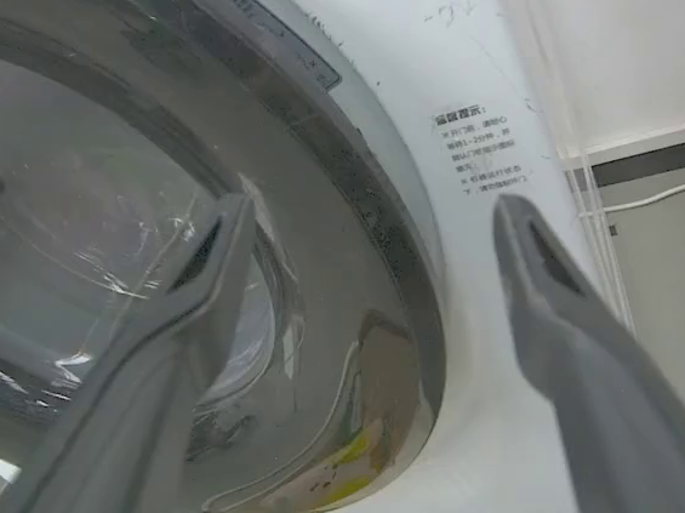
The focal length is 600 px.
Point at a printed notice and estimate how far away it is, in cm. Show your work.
Pixel: (472, 130)
Edge pixels: (451, 158), (513, 136)
Size in the image = sqrt((513 - 451)^2 + (158 - 136)^2) = 66 px
Real size ≈ 2.9 cm
Depth = focal length * real size / size in the image = 600 * 2.9 / 66 = 26.4 cm
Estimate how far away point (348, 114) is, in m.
0.228
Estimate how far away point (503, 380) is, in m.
0.351
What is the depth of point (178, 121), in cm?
23.6
